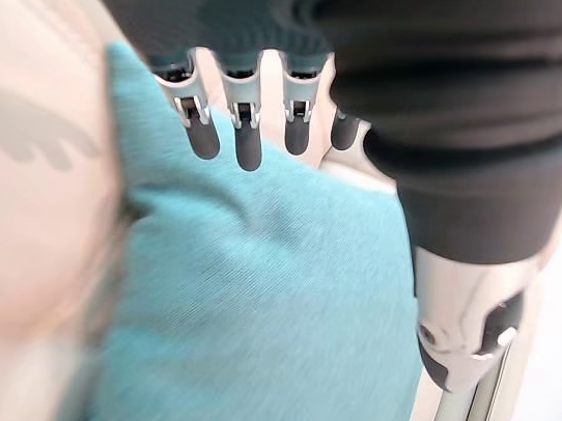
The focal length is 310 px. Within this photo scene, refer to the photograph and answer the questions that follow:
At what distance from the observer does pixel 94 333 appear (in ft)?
0.809

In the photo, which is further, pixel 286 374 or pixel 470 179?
pixel 286 374

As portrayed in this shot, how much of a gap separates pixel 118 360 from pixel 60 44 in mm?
200

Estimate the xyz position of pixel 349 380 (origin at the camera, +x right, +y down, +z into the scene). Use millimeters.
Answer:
(56, 139, 248)

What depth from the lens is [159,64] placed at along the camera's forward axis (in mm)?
91

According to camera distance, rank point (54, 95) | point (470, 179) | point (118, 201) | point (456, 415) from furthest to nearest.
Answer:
point (456, 415), point (118, 201), point (54, 95), point (470, 179)

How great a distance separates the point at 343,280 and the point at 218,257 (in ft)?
0.328

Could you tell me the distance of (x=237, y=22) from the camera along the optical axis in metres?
0.067

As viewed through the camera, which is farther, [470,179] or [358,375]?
[358,375]

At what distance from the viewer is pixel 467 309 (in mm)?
69

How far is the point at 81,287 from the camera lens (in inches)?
8.95

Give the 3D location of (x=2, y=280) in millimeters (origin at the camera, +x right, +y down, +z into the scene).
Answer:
(-164, 41, 184)

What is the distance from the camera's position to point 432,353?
3.23 inches

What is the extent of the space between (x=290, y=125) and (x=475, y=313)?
0.114 metres

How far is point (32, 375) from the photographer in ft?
0.701

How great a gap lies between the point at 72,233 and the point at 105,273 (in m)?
0.043

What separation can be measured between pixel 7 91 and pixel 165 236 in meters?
0.113

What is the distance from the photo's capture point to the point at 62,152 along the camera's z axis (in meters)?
0.194

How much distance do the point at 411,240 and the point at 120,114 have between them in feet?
0.695

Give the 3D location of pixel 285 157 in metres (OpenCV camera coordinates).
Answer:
(0.003, -0.041, 0.242)

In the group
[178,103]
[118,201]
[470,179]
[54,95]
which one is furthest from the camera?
[118,201]

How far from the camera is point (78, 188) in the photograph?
0.207m

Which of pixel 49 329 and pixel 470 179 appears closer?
pixel 470 179
